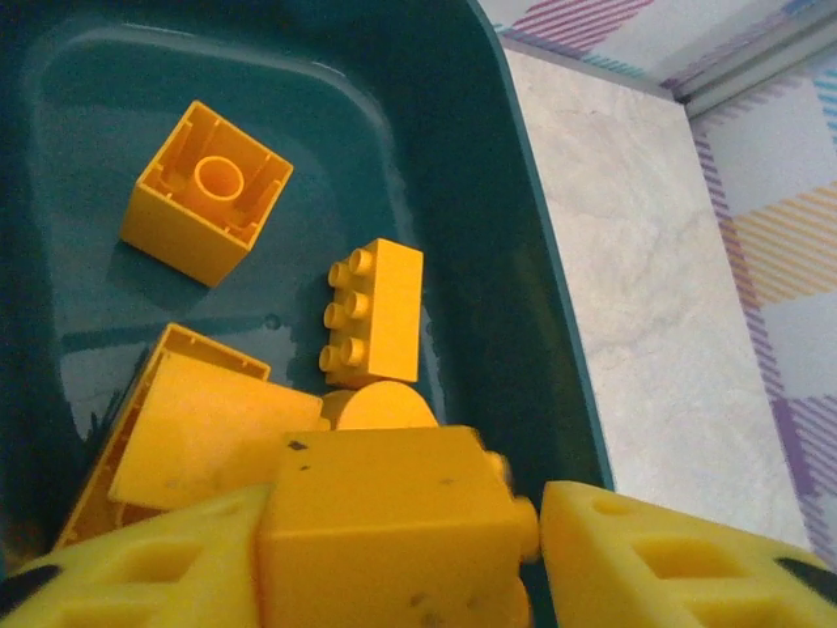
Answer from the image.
If someone pokes the left side of the hollow square yellow brick at pixel (207, 192) from the camera's perspective, does it slide farther or closer with respect to the narrow studded yellow brick at pixel (375, 308)?
1) closer
2) farther
Answer: 1) closer
To spot the hollow square yellow brick at pixel (207, 192) near the end of an edge-to-edge sweep of the photo, should the sweep begin at the left or right edge?
1) left
2) right
Answer: 2) right
